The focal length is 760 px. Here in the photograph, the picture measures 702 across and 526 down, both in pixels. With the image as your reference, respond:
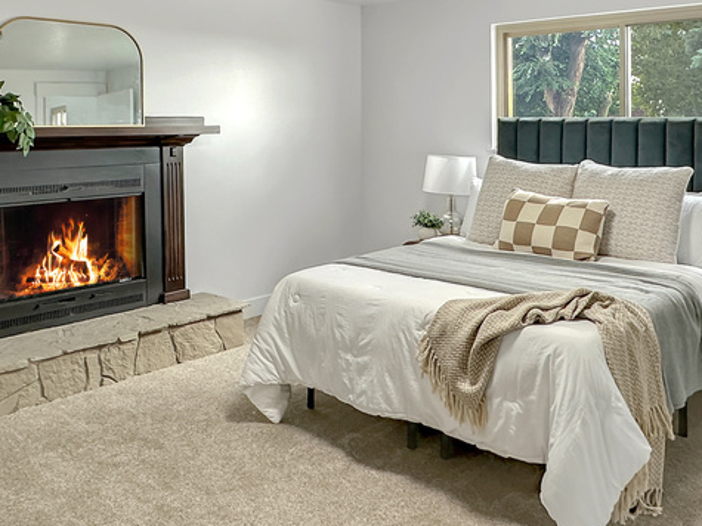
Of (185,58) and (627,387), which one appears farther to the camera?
(185,58)

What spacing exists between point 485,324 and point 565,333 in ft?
0.99

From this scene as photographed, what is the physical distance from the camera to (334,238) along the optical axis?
20.1 feet

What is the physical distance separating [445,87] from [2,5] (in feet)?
10.1

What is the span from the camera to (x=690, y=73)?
14.8 feet

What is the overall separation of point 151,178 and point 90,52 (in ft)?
2.79

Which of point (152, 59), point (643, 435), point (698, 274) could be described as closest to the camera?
point (643, 435)

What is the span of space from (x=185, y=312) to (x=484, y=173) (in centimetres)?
218

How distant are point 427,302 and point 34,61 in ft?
8.44

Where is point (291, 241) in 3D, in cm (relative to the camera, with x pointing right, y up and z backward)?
(-45, 18, -577)

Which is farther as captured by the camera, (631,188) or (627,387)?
(631,188)

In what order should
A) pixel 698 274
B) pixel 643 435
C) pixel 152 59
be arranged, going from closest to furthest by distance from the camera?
pixel 643 435 < pixel 698 274 < pixel 152 59

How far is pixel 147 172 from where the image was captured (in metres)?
4.68

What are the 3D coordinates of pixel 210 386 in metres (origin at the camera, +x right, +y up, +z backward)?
(-0.74, -0.63, -4.14)

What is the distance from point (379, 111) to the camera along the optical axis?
19.8 feet

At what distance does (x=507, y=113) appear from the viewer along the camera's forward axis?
5.39 meters

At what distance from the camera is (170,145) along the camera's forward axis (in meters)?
4.75

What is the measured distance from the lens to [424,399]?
10.3ft

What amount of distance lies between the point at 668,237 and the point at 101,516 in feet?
9.58

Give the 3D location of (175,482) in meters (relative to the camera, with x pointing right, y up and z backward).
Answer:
(-0.69, -0.84, -3.12)

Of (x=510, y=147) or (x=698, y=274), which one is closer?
(x=698, y=274)

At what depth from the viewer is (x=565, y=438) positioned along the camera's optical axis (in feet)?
8.65

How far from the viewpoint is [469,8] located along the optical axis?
5.35 metres
